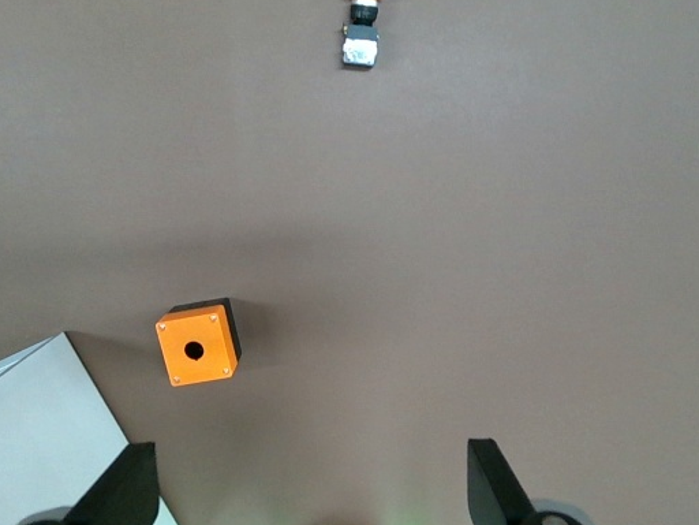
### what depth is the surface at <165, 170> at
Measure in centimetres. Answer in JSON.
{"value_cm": 60.3}

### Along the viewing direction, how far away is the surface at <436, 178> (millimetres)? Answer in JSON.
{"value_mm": 609}

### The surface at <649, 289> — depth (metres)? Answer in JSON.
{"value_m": 0.640}

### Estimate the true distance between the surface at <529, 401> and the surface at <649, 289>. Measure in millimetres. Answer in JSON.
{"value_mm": 201}

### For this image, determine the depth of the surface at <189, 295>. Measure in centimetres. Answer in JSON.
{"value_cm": 63.7}

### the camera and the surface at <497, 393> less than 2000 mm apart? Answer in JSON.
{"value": true}

